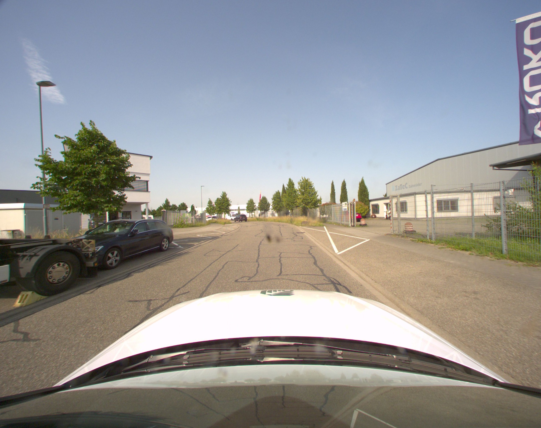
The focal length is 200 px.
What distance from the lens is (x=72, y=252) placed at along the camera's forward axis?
4700mm

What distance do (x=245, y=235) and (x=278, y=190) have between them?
81.9 ft

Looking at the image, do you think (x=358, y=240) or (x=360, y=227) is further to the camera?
(x=360, y=227)

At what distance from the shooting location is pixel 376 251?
7.06m

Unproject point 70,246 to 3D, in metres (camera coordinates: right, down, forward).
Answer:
(-4.58, 0.75, 4.55)

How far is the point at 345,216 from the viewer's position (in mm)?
18851

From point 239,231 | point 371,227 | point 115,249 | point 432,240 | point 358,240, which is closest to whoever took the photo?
point 115,249

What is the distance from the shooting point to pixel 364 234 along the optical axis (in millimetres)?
11908

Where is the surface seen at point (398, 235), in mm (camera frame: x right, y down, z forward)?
(6349, 1129, 10385)

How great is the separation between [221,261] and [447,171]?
39.7m

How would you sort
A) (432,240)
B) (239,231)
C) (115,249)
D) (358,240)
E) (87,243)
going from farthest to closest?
(239,231), (358,240), (432,240), (115,249), (87,243)

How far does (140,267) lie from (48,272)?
94.5 inches

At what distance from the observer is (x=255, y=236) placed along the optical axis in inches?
527

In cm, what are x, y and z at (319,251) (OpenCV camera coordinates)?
(177, 150, 786)

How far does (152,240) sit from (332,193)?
39121 mm

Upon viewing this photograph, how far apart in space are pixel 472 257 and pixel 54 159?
14.9 metres

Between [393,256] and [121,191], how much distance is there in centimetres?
1185

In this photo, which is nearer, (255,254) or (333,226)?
(255,254)

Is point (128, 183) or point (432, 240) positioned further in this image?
point (128, 183)

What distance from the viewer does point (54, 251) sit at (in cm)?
432

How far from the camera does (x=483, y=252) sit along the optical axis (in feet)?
19.5

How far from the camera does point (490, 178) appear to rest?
25.8 meters

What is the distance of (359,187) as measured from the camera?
108 feet
